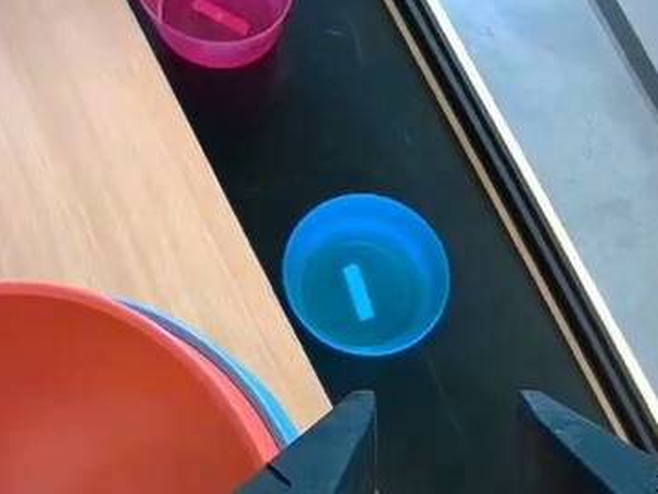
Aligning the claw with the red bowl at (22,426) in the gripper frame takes 13.0 cm left and 3.9 cm down.
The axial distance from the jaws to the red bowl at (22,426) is 6.7 cm.
